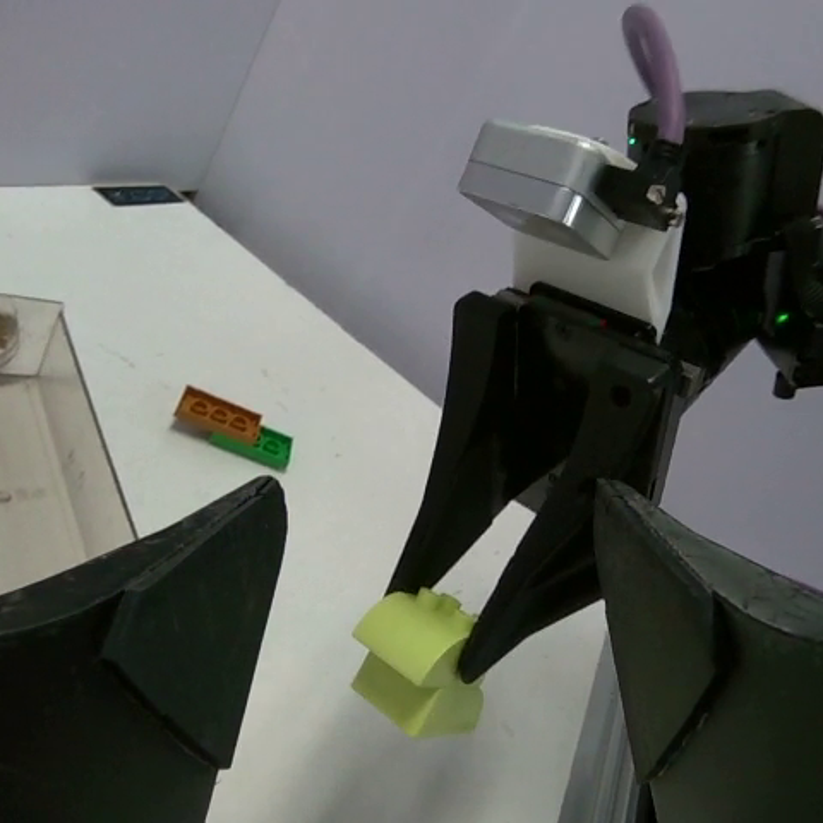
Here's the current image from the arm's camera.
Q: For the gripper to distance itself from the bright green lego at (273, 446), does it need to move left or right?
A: right
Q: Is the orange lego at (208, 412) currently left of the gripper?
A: yes
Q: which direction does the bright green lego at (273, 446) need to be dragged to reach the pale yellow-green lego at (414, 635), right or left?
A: right
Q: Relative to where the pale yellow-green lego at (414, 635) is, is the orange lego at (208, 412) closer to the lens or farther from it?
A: farther
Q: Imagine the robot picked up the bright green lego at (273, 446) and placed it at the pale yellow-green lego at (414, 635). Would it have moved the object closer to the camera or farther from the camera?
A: closer
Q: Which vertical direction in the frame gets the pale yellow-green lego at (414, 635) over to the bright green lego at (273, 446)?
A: up
